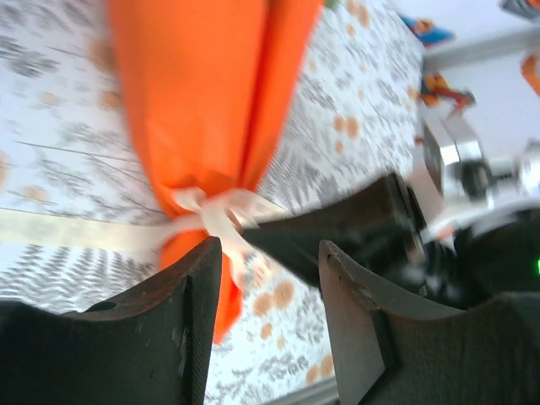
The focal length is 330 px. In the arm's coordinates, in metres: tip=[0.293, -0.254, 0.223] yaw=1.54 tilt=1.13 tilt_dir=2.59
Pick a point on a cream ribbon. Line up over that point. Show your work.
Cream ribbon: at (27, 228)
Where the gripper would land: (102, 229)
Error right in the image ≈ -0.056 m
Error up in the image ≈ 0.003 m
Image right, in the arm's axes = (cos(yaw), sin(yaw)) = (cos(1.54), sin(1.54)) = (0.031, 1.000)
Image up, in the arm's axes = (-sin(yaw), cos(yaw)) = (-1.000, 0.031)
Move = error right · image right + error up · image up = -0.056 · (0.031, 1.000) + 0.003 · (-1.000, 0.031) = (-0.005, -0.056) m
Goal = tip + move = (0.293, -0.254) + (-0.005, -0.056) = (0.288, -0.310) m
Distance to move = √((-0.005)² + (-0.056)²) = 0.056 m
Lined up before the move (within 0.02 m)? 0.056 ≥ 0.02, so no
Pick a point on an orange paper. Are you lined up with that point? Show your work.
Orange paper: at (208, 67)
Where the gripper would land: (102, 229)
Error right in the image ≈ 0.044 m
Error up in the image ≈ 0.130 m
Image right, in the arm's axes = (cos(yaw), sin(yaw)) = (cos(1.54), sin(1.54)) = (0.031, 1.000)
Image up, in the arm's axes = (-sin(yaw), cos(yaw)) = (-1.000, 0.031)
Move = error right · image right + error up · image up = 0.044 · (0.031, 1.000) + 0.130 · (-1.000, 0.031) = (-0.129, 0.048) m
Goal = tip + move = (0.293, -0.254) + (-0.129, 0.048) = (0.164, -0.206) m
Distance to move = √((-0.129)² + 0.048²) = 0.138 m
Lined up (within 0.02 m)? 0.138 ≥ 0.02, so no
